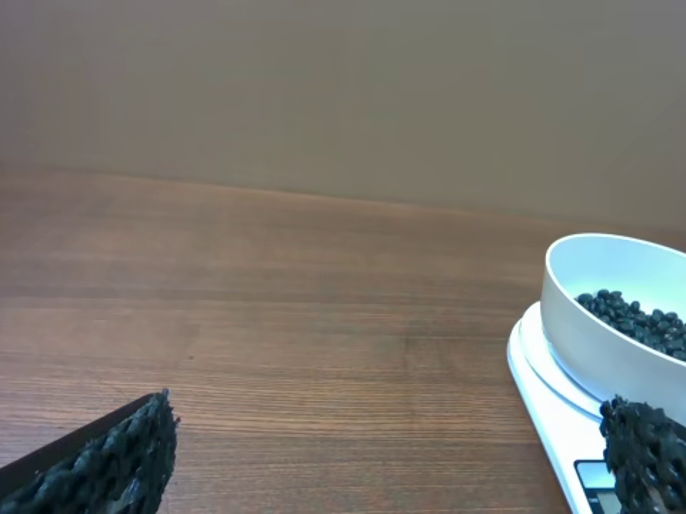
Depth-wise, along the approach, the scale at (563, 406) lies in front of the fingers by 0.16 m.
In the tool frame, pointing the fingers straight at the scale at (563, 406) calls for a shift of 0.11 m right and 0.15 m down.
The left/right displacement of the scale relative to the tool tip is 0.11 m right.
